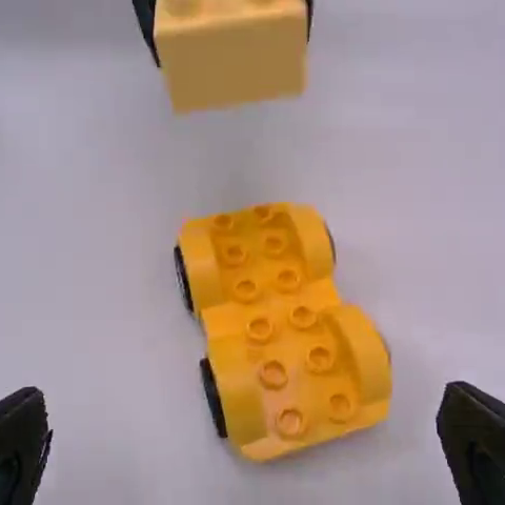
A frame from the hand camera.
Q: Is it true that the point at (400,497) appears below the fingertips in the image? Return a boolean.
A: true
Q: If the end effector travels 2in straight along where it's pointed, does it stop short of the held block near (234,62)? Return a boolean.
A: false
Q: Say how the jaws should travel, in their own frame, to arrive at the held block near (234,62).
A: 0.1in to the left, 2.8in up, 1.1in forward
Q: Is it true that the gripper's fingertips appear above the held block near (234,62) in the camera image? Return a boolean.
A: false
